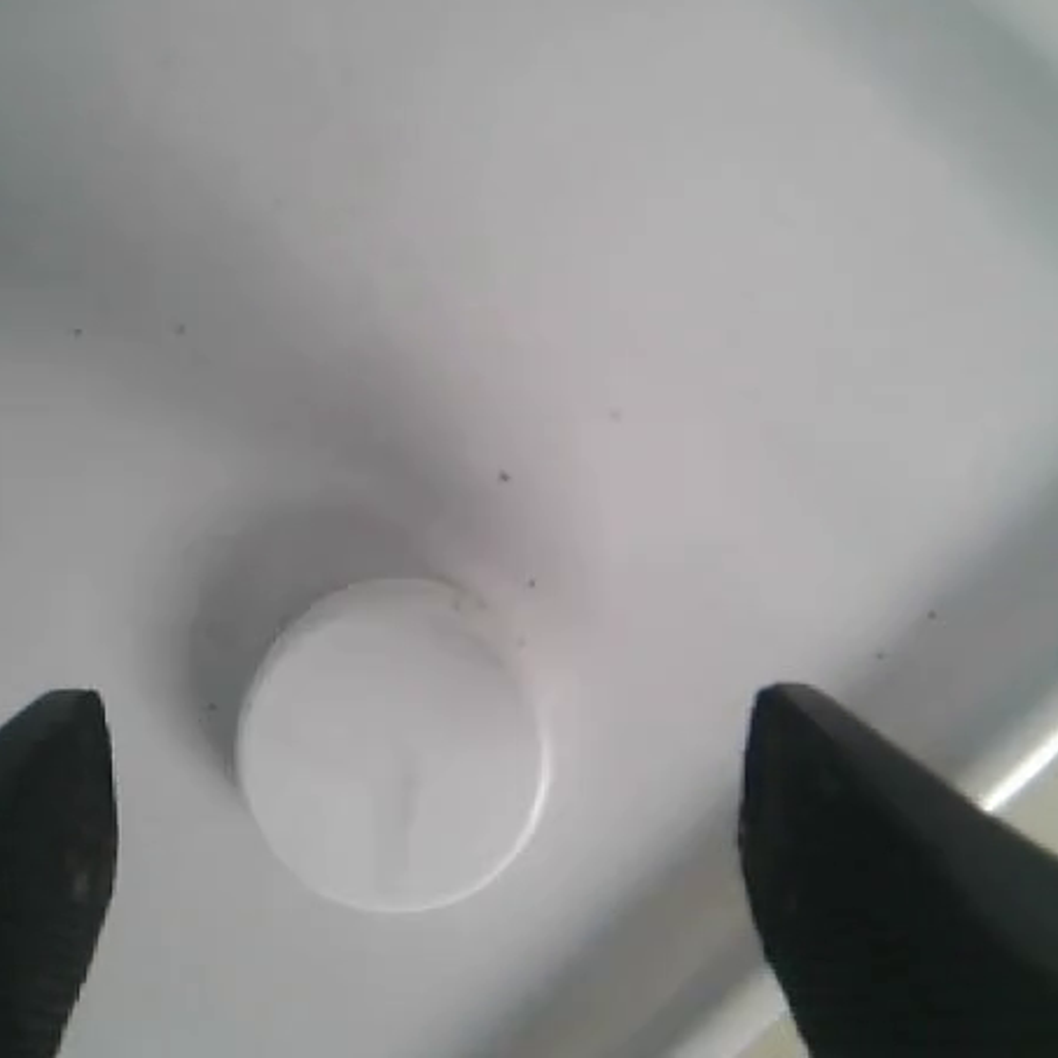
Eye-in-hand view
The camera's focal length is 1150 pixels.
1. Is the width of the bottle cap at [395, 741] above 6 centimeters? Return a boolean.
false
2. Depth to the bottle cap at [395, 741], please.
about 15 centimeters
